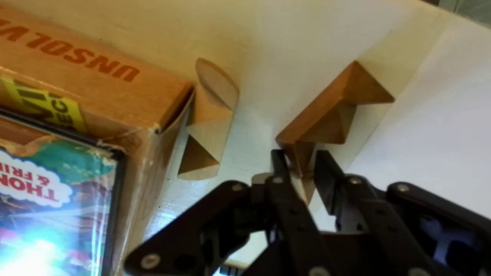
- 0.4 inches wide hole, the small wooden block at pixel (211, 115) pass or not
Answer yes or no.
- no
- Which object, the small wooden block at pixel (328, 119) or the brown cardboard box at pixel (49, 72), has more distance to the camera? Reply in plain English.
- Looking at the small wooden block at pixel (328, 119) and the brown cardboard box at pixel (49, 72), the one further back is the small wooden block.
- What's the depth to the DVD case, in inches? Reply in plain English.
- The estimated depth of the DVD case from the camera is 4.9 inches.
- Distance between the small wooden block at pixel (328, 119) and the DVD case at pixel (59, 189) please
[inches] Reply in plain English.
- Going straight from the small wooden block at pixel (328, 119) to the DVD case at pixel (59, 189) covers 5.1 inches.
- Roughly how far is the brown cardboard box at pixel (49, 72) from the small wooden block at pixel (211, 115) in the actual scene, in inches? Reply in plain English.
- The brown cardboard box at pixel (49, 72) and the small wooden block at pixel (211, 115) sit about 2.7 inches from each other.
